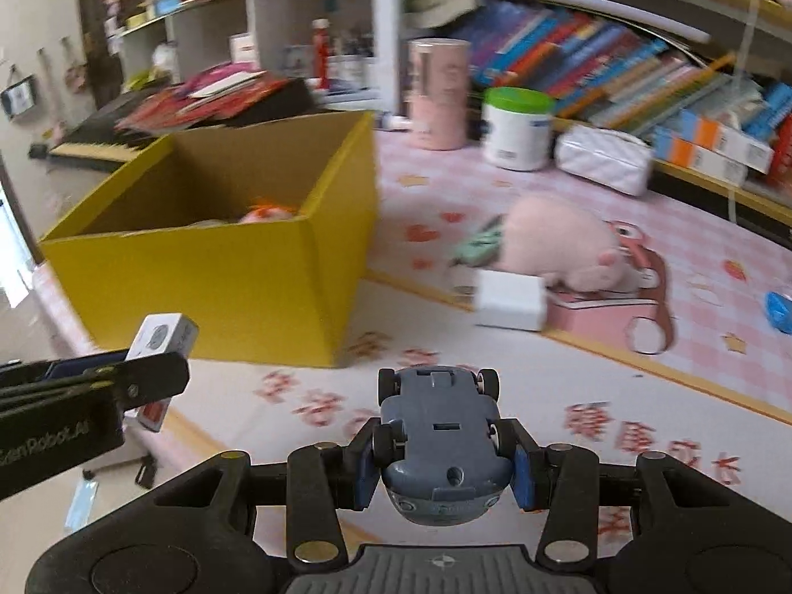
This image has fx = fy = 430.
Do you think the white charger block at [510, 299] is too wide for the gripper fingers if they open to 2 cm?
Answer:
Yes
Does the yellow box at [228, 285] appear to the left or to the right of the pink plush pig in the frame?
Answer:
left
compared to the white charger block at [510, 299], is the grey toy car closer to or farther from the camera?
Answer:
closer
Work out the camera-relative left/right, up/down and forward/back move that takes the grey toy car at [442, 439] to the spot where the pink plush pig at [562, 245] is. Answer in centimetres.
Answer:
9.6 to the right, 9.6 up and 21.0 forward
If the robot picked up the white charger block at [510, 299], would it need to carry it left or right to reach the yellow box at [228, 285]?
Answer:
left
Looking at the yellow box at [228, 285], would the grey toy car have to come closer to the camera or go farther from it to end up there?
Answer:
farther
